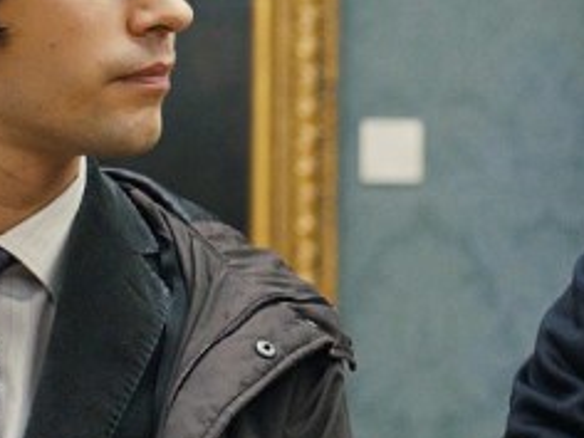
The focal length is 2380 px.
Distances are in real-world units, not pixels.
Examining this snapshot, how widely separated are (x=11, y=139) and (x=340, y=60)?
8.16 feet

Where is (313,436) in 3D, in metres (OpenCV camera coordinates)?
(0.03, 0.26, 2.84)

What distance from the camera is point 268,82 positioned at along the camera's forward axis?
206 inches

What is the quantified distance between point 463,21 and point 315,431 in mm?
2562

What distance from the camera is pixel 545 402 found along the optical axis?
2862 millimetres

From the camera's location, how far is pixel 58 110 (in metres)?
2.82

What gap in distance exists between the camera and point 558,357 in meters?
2.90

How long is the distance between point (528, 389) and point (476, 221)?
7.93ft

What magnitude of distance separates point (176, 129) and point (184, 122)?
0.08 ft

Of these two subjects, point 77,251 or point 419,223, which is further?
point 419,223

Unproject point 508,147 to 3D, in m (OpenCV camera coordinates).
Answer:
(0.48, -0.16, 5.30)

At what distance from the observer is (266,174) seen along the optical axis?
17.3 feet

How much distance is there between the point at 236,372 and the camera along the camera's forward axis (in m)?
2.75

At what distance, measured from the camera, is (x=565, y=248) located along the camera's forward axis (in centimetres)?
532

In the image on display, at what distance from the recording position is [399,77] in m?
5.29

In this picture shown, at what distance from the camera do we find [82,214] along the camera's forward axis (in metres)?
2.92

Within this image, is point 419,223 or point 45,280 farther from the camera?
point 419,223

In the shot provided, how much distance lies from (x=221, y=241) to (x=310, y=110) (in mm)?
2226

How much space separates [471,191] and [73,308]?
2570mm

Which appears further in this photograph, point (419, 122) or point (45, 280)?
point (419, 122)

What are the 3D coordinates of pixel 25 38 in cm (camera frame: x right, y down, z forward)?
(-31, -21, 284)
